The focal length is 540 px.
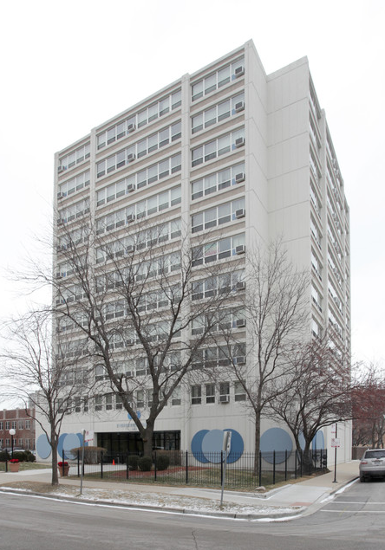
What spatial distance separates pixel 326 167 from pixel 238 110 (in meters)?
14.1

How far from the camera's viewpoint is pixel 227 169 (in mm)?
38960

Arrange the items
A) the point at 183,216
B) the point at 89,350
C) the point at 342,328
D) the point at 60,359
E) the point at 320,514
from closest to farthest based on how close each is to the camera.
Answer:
the point at 320,514 → the point at 60,359 → the point at 89,350 → the point at 183,216 → the point at 342,328

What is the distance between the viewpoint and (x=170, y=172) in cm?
4262

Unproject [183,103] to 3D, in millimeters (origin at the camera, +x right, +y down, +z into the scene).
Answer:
(-718, -13541, 42295)

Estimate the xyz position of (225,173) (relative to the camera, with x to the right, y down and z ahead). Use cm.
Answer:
(243, -737, 3903)

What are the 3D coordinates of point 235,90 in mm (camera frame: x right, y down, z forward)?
(3155, -13582, 39353)

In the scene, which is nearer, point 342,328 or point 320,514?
point 320,514

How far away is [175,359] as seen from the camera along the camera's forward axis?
3659 cm

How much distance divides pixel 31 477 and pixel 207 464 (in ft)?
44.7

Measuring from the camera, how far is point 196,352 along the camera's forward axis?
1041 inches

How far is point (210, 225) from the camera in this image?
39.0 meters

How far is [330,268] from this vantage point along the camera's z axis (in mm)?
50194

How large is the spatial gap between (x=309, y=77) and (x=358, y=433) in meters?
48.1

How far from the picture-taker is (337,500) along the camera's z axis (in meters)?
18.7

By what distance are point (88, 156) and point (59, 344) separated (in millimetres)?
27792

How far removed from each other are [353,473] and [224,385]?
9.49m

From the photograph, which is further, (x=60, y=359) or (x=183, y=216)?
(x=183, y=216)

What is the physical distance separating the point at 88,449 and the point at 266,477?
15473mm

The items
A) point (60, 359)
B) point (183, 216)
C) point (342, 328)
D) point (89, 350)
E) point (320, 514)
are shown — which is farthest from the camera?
point (342, 328)

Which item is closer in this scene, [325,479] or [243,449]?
[325,479]

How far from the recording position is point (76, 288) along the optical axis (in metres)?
42.0

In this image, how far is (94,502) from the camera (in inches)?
685
